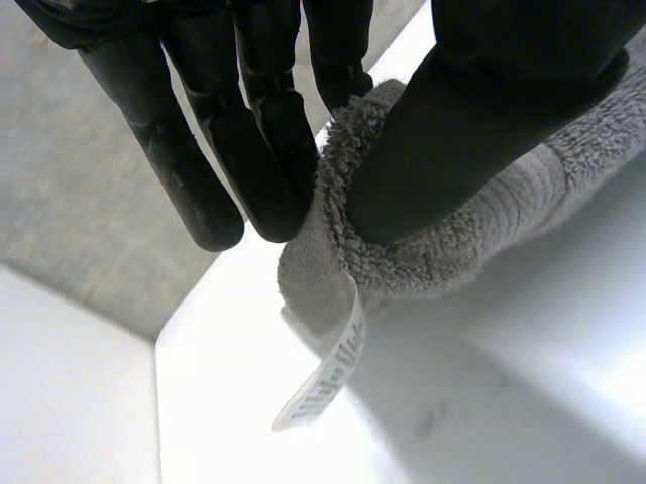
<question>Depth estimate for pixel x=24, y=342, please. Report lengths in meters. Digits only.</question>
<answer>0.505</answer>
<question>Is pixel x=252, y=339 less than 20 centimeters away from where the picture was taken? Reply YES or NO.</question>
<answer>NO.</answer>
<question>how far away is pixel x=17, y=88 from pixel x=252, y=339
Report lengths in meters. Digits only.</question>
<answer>0.505</answer>
